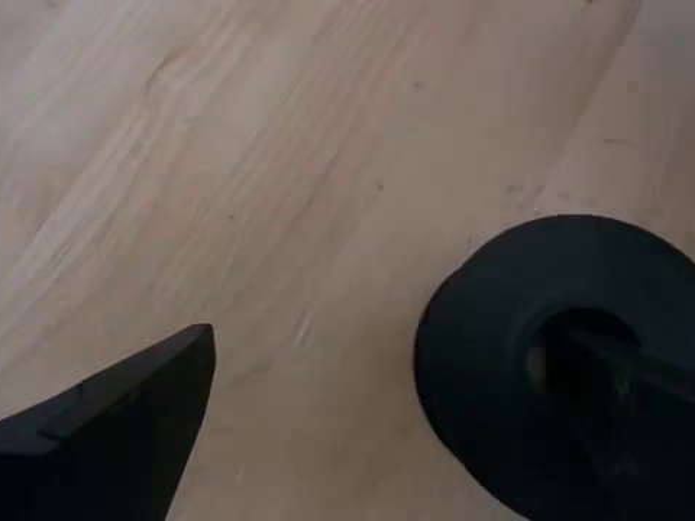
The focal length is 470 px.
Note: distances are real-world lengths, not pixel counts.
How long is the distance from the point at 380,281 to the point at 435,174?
38 millimetres

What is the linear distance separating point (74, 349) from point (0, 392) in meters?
0.025

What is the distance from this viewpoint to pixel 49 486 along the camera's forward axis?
54 millimetres

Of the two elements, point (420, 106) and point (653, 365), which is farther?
point (420, 106)

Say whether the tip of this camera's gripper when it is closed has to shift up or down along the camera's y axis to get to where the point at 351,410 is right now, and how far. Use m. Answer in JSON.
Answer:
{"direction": "down", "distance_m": 0.022}

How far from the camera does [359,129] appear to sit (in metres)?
0.149

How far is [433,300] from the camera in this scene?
0.134 metres

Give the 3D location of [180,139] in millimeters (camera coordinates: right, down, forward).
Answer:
(-54, -39, 150)

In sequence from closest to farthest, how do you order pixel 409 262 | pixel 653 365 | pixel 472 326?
pixel 653 365 → pixel 472 326 → pixel 409 262

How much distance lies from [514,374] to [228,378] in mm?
78

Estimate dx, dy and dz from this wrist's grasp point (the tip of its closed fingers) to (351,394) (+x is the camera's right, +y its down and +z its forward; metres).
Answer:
(-0.007, 0.018, 0.023)

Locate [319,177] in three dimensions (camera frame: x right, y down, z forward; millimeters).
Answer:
(-9, -26, 146)

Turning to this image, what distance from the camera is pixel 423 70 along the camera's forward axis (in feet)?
0.501

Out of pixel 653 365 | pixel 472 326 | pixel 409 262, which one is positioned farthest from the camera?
pixel 409 262

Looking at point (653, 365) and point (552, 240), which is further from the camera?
point (552, 240)

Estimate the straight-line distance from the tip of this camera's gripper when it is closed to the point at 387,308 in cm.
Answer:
2.8

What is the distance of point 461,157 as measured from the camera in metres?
0.146

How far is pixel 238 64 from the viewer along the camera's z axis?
0.510 ft

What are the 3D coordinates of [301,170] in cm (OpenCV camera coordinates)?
(-1.4, -2.8, 14.7)

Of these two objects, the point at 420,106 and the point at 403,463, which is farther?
the point at 420,106

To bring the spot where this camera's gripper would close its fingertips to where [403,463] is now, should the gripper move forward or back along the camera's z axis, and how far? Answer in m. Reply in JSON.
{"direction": "forward", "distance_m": 0.018}

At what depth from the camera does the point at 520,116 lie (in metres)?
0.148

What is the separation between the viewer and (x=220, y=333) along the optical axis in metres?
0.137

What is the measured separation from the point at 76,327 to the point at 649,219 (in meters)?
0.174

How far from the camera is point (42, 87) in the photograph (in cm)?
15.6

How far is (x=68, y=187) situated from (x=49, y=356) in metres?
0.053

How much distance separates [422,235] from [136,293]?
0.088 meters
